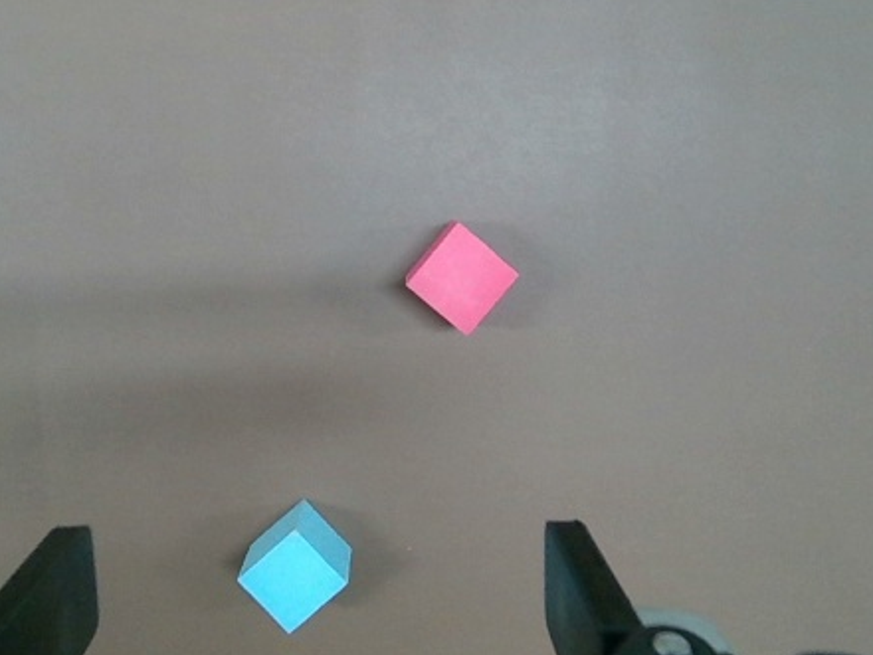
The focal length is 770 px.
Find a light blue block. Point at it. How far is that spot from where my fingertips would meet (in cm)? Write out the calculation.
Where the fingertips would meet: pixel (322, 533), depth ≈ 16.4 cm
Light blue block: pixel (295, 568), depth ≈ 57.2 cm
Forward = object depth - fingertip depth = 57.2 - 16.4 = 40.8 cm
Right of the fingertips ≈ -4.7 cm
Down from the fingertips ≈ 17.6 cm
Total distance = sqrt(forward^2 + right^2 + down^2) = sqrt(40.8^2 + (-4.7)^2 + 17.6^2) = 44.7 cm
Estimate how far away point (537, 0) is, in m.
0.598
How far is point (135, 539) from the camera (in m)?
0.634
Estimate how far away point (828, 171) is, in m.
0.602
